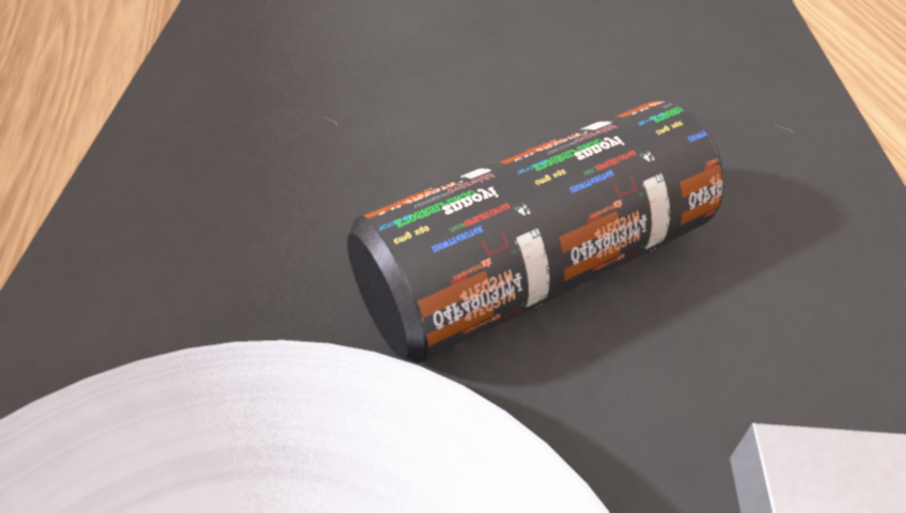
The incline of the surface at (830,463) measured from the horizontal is 0°.
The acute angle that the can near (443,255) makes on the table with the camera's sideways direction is 30°.
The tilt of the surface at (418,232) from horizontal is 9°.
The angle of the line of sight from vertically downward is 42°.
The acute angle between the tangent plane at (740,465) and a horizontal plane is 90°.
